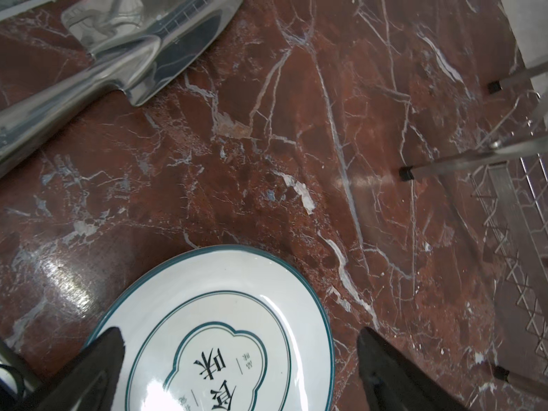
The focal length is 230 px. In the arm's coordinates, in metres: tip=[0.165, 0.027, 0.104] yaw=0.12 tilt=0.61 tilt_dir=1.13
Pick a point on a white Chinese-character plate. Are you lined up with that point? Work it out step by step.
White Chinese-character plate: at (221, 319)
Where the gripper would land if lowered straight down: (196, 286)
Offset right in the image ~ 0.022 m
Offset up in the image ~ -0.029 m
Image right, in the arm's axes = (cos(yaw), sin(yaw)) = (cos(0.12), sin(0.12)) = (0.993, 0.120)
Image up, in the arm's axes = (-sin(yaw), cos(yaw)) = (-0.120, 0.993)
Move = offset right * image right + offset up * image up = 0.022 * (0.993, 0.120) + (-0.029) * (-0.120, 0.993) = (0.025, -0.026) m
Target = tip + move = (0.165, 0.027) + (0.025, -0.026) = (0.190, 0.001) m
Length of the move = sqrt(0.025**2 + (-0.026)**2) = 0.036 m
Lined up (within 0.02 m)? 0.036 >= 0.02, so no
